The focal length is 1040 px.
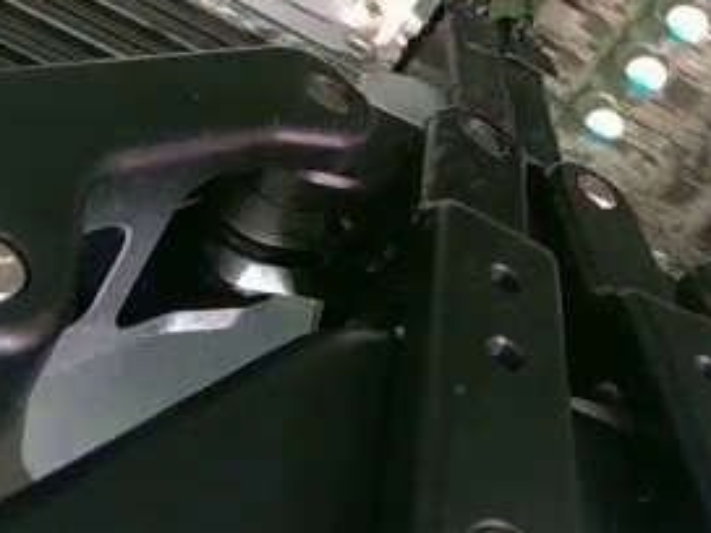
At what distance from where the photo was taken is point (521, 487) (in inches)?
2.82

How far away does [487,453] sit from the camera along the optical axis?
7.3 centimetres

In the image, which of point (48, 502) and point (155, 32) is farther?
point (155, 32)

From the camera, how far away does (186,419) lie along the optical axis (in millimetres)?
74

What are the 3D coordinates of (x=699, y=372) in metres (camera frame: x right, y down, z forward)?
(0.030, 0.009, 0.092)

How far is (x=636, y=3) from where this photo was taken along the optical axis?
21.2 cm

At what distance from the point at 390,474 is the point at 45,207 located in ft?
0.105

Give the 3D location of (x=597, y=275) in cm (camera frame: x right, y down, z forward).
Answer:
(2.5, 0.1, 10.7)

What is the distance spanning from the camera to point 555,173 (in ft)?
0.408

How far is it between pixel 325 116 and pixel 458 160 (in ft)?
0.052

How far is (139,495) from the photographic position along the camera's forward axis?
0.068 m

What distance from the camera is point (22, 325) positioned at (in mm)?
70

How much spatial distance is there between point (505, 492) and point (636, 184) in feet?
0.597

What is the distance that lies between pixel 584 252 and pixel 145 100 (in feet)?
0.158

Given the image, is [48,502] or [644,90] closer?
[48,502]

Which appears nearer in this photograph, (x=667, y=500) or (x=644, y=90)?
(x=667, y=500)

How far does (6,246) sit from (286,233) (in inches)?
1.54

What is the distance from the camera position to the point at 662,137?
0.762 feet

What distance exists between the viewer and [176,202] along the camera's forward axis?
0.098 meters

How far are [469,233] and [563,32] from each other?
128mm

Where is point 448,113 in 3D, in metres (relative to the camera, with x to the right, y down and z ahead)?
(0.011, -0.018, 0.121)
